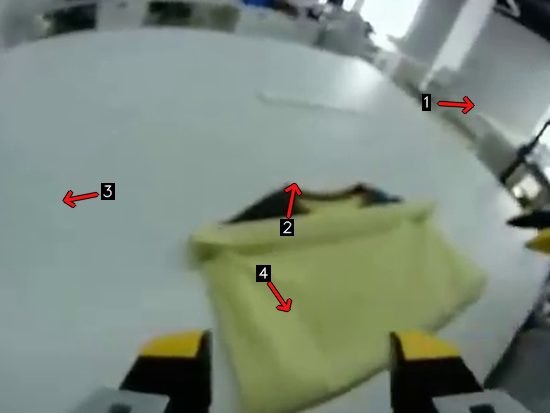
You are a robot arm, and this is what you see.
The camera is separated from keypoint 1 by 357.0 cm.
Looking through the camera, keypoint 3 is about 24.2 cm away.
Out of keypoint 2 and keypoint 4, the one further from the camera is keypoint 2.
